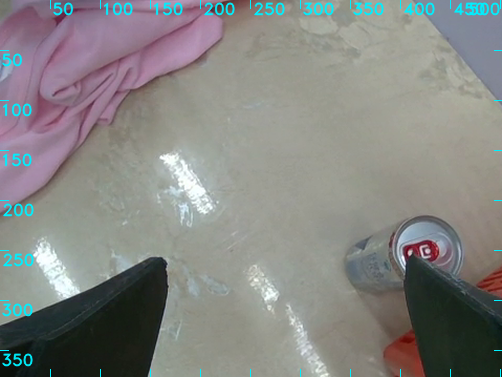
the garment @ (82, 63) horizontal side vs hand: left
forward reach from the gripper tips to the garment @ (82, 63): 246 mm
